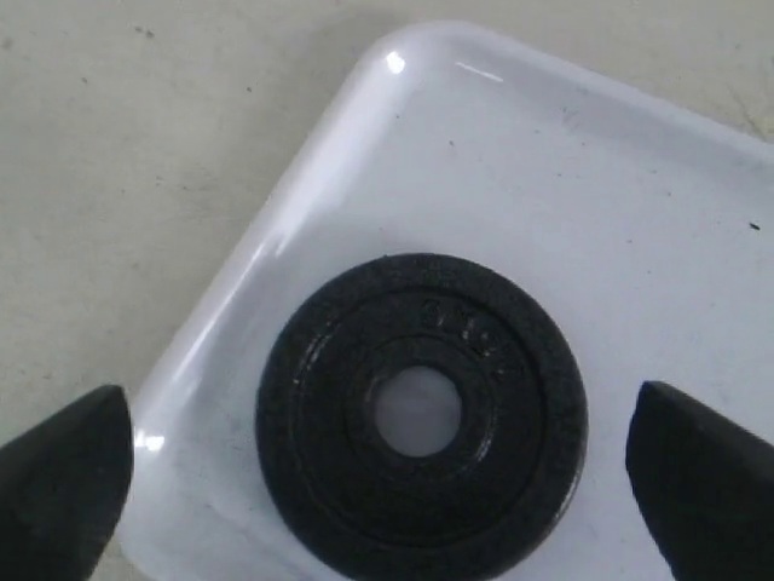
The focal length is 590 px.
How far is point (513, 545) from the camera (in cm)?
14.3
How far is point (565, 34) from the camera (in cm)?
19.7
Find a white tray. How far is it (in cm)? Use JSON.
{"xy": [508, 159], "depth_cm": 18.6}
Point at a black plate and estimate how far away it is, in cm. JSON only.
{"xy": [328, 413], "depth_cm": 15.4}
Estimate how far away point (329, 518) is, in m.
0.15
